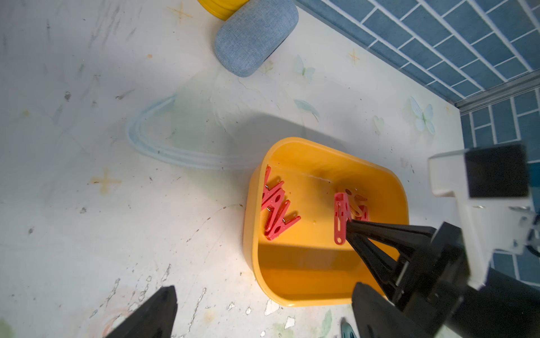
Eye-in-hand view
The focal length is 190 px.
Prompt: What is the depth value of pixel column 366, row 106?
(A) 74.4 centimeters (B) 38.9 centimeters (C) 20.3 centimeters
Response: (B)

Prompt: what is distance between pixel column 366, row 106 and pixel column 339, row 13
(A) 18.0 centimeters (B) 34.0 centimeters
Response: (A)

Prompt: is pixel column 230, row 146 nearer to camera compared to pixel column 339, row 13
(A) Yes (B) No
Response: (A)

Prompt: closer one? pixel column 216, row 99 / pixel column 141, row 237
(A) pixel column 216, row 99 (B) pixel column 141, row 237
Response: (B)

